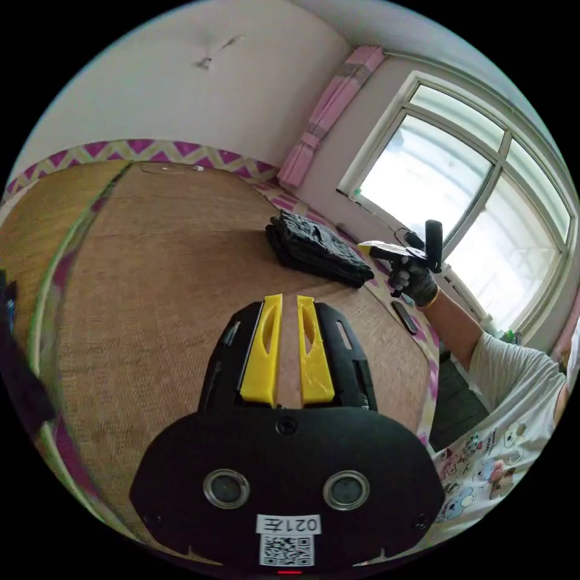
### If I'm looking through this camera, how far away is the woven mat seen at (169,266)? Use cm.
31 cm

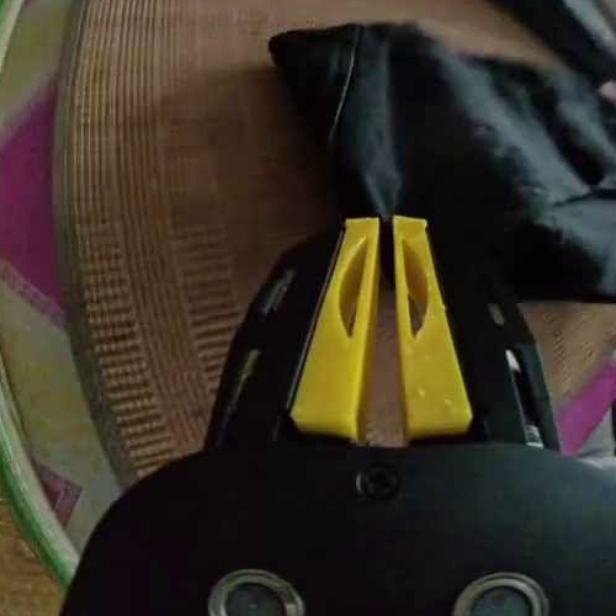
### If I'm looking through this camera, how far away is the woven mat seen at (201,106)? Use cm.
23 cm

